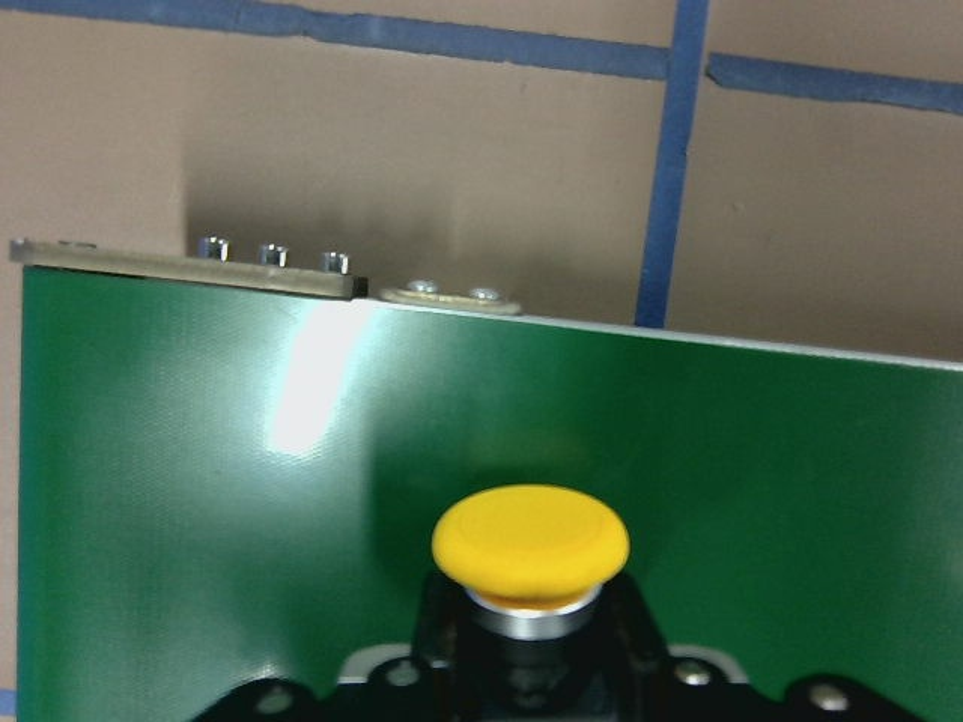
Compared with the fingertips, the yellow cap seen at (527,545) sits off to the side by 0.4 cm to the left.
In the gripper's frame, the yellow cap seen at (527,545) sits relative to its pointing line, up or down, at 2.2 cm up.
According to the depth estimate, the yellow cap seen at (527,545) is 14.4 cm from the camera.
